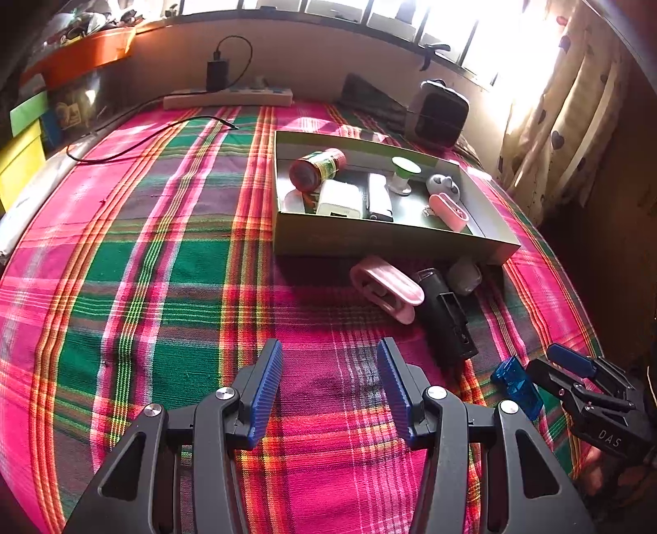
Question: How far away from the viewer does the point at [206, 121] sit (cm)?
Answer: Roughly 29.8 cm from the viewpoint.

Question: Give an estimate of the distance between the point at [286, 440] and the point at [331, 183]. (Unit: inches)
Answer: Approximately 7.2 in.

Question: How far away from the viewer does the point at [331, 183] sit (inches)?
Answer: Somewhere near 7.8 in.

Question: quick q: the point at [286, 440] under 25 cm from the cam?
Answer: Yes

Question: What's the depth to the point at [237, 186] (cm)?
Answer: It's roughly 20.5 cm from the lens.

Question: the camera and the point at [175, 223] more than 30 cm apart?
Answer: No

